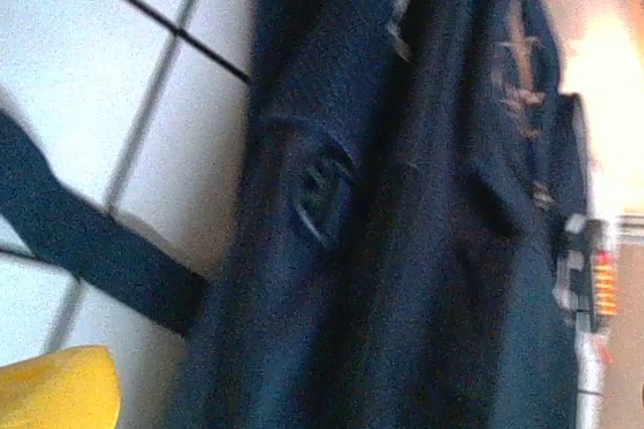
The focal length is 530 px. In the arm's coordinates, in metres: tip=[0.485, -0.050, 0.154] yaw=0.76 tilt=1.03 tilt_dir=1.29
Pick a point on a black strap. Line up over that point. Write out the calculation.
Black strap: pixel (53, 219)
Spot straight below the gripper: (28, 281)
Offset right in the picture ≈ 0.006 m
Offset up in the picture ≈ 0.021 m
Picture right, in the arm's axes = (cos(yaw), sin(yaw)) = (cos(0.76), sin(0.76)) = (0.725, 0.689)
Picture up, in the arm's axes = (-sin(yaw), cos(yaw)) = (-0.689, 0.725)
Move = offset right × picture right + offset up × picture up = 0.006 × (0.725, 0.689) + 0.021 × (-0.689, 0.725) = (-0.010, 0.019) m
New position = tip + move = (0.485, -0.050) + (-0.010, 0.019) = (0.475, -0.031) m
Distance to move = √((-0.010)² + 0.019²) = 0.021 m
Lined up before the move (within 0.02 m)? 0.021 ≥ 0.02, so no
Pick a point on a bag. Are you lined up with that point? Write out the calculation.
Bag: pixel (401, 233)
Spot straight below the gripper: (28, 281)
Offset right in the picture ≈ 0.096 m
Offset up in the picture ≈ 0.014 m
Picture right, in the arm's axes = (cos(yaw), sin(yaw)) = (cos(0.76), sin(0.76)) = (0.725, 0.689)
Picture up, in the arm's axes = (-sin(yaw), cos(yaw)) = (-0.689, 0.725)
Move = offset right × picture right + offset up × picture up = 0.096 × (0.725, 0.689) + 0.014 × (-0.689, 0.725) = (0.060, 0.076) m
New position = tip + move = (0.485, -0.050) + (0.060, 0.076) = (0.545, 0.026) m
Distance to move = √(0.060² + 0.076²) = 0.097 m
Lined up (within 0.02 m)? 0.097 ≥ 0.02, so no
